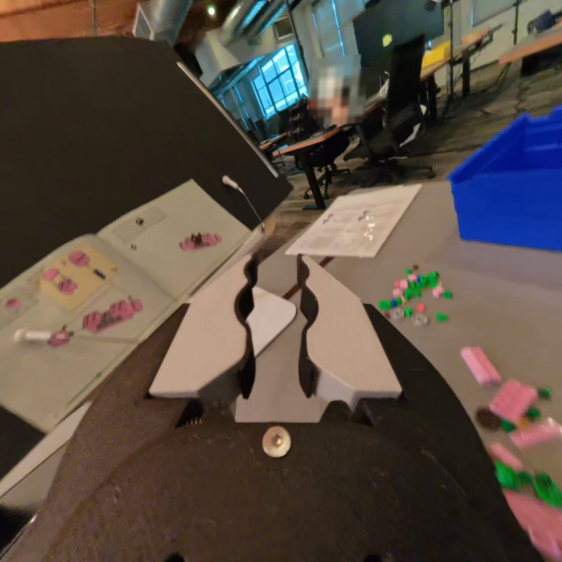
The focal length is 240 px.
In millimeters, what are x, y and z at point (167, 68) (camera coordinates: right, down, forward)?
(-162, -303, 335)

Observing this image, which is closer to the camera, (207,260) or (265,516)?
(265,516)

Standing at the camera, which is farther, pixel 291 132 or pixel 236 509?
pixel 291 132

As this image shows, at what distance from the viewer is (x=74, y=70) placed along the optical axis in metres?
0.256

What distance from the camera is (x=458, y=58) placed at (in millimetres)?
2962

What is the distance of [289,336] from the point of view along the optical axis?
34.9cm

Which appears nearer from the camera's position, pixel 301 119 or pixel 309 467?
pixel 309 467

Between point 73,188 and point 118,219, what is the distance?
0.045m

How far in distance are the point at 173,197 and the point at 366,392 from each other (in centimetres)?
29.3

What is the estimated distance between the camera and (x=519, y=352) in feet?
0.703

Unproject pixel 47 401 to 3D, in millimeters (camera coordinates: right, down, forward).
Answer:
(-173, 89, 175)

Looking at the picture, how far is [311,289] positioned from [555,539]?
0.201m

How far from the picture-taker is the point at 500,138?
34.5cm

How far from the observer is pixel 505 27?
378.3 cm

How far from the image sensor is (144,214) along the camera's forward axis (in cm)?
25.5

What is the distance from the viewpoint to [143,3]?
125.02 inches

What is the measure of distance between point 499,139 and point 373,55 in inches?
259.36
